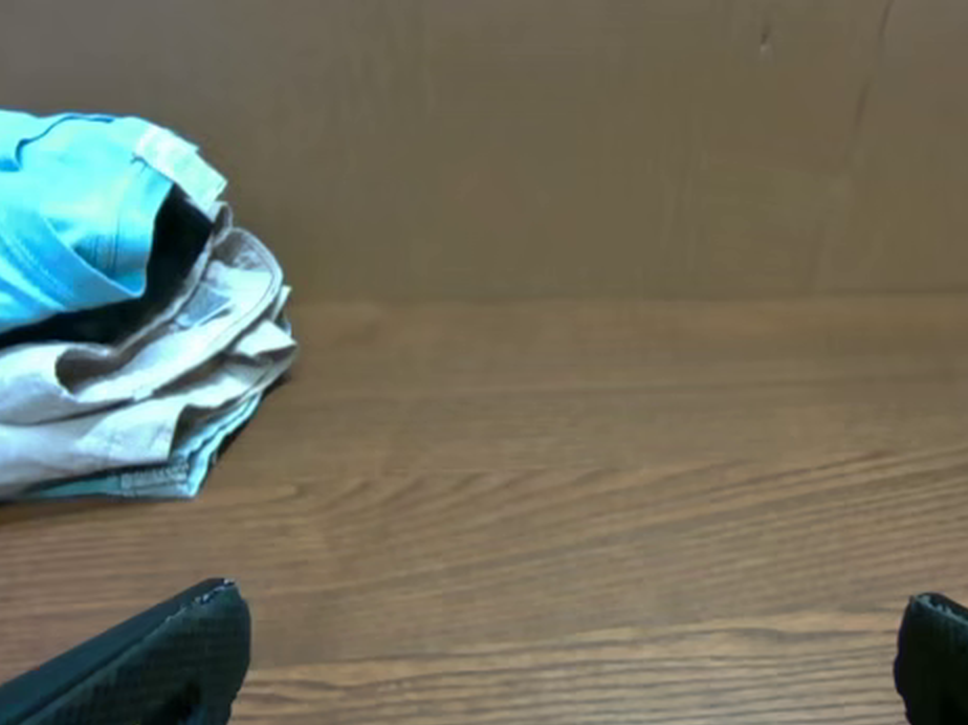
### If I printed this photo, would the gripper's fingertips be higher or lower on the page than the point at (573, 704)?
Higher.

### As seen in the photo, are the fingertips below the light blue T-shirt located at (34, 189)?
Yes.

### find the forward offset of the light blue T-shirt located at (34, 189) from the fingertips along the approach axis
26.9 cm.

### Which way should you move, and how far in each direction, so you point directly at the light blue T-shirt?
Left by 26.9 cm, up by 0.9 cm.

